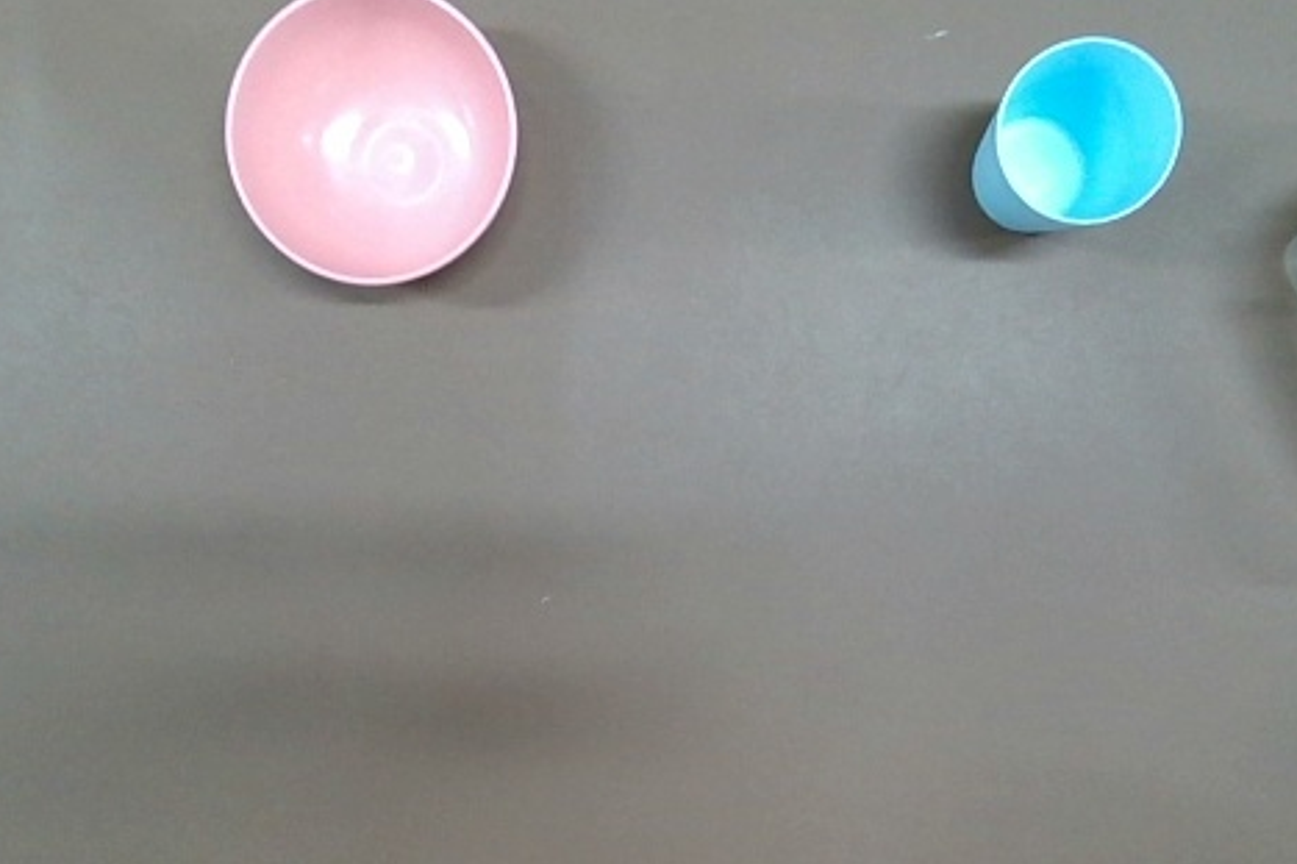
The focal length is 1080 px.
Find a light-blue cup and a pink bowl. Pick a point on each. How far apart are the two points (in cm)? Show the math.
Light-blue cup: at (1081, 140), depth ≈ 50.7 cm
Pink bowl: at (373, 115), depth ≈ 52.3 cm
Gap in the image plane ≈ 34.0 cm
Depth gap = 52.3 - 50.7 = 1.6 cm
Straight-line distance = √(gap in the image plane² + depth gap²) = √(34.0² + 1.6²) = 34.0 cm
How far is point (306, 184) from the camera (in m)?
0.52
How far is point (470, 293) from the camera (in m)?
0.54
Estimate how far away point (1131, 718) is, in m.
0.55
